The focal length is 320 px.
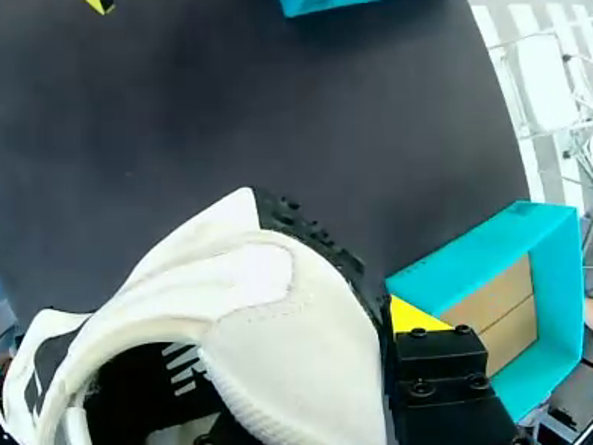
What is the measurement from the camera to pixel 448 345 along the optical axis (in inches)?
3.11

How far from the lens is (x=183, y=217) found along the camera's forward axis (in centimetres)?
41.1

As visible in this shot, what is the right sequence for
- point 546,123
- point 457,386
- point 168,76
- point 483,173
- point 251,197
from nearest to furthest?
point 457,386 → point 251,197 → point 168,76 → point 483,173 → point 546,123

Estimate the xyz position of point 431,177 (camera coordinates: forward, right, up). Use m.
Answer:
(0.450, 0.205, 0.066)

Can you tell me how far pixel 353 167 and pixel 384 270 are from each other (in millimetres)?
162

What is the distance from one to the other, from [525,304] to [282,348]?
0.663 meters

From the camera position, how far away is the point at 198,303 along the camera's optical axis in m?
0.081

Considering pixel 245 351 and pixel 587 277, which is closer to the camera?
pixel 245 351

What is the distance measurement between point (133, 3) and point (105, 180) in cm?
25.9

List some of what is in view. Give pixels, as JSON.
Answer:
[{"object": "empty teal shoebox", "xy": [513, 264]}]

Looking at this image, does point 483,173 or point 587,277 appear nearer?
point 483,173

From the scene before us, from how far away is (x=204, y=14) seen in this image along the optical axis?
36.7cm

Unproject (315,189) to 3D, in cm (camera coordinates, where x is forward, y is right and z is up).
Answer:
(42.9, 2.5, 4.4)

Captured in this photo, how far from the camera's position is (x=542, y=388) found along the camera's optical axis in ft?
1.419

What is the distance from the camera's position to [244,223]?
0.117 metres

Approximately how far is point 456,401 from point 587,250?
1489 millimetres

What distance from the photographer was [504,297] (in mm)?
507

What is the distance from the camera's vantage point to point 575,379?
1.868 m
